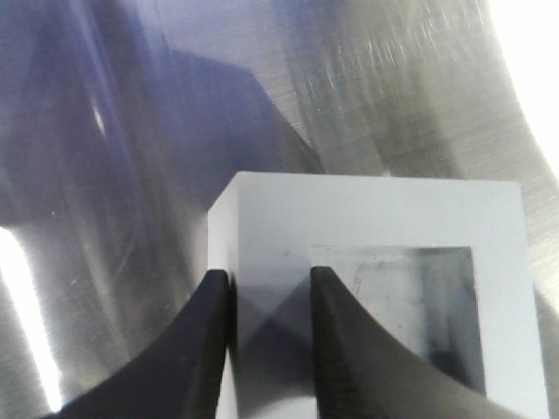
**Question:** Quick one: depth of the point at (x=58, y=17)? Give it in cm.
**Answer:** Roughly 19.6 cm.

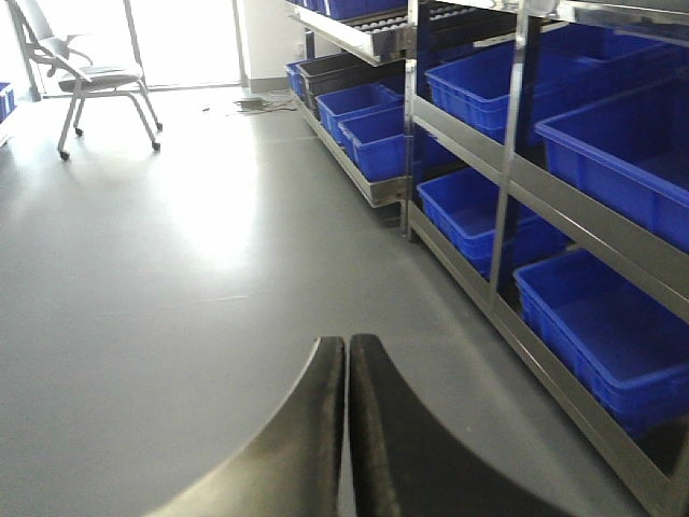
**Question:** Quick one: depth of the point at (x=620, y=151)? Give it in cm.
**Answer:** Roughly 119.0 cm.

